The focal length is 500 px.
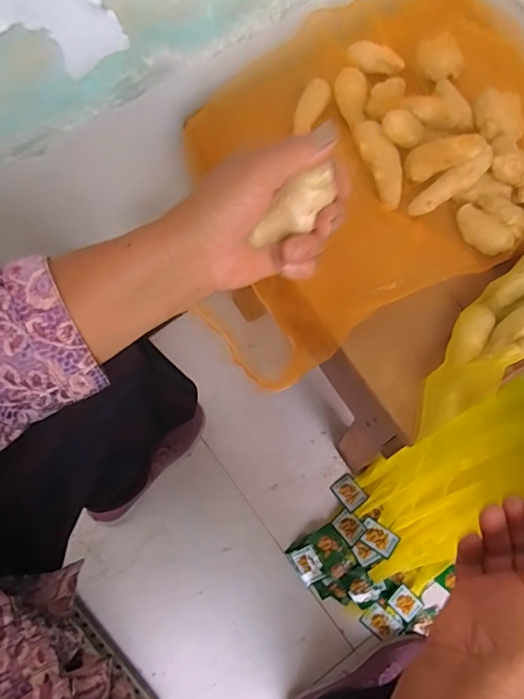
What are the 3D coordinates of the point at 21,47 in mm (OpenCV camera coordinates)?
(-204, -254, 460)

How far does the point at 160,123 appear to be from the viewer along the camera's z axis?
58.2 cm

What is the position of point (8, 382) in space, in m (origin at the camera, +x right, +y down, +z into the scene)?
(-0.156, 0.022, 0.312)

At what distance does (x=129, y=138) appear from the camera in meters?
0.576

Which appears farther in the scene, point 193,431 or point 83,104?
point 193,431

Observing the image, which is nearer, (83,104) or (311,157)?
(311,157)

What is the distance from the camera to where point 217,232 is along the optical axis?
316 mm

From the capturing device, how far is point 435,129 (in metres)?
0.511

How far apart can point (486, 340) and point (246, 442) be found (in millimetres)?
499

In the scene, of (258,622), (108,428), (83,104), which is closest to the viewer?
(108,428)

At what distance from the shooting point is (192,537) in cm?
78.5

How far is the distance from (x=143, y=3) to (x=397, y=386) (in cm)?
41.4

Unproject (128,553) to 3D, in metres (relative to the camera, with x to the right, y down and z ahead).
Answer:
(-0.214, 0.330, 0.779)

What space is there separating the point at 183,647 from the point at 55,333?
0.621 meters

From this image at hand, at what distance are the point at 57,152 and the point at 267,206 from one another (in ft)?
1.088

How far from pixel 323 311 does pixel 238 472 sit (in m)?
0.445

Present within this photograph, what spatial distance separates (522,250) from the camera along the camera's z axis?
0.466 meters

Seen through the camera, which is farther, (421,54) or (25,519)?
(421,54)

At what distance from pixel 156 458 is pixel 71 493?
0.331m

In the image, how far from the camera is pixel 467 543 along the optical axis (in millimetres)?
324

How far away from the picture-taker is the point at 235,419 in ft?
2.792

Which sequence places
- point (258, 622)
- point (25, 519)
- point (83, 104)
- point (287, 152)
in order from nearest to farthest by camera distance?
point (287, 152) → point (25, 519) → point (83, 104) → point (258, 622)

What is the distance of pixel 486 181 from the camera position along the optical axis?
49.3cm
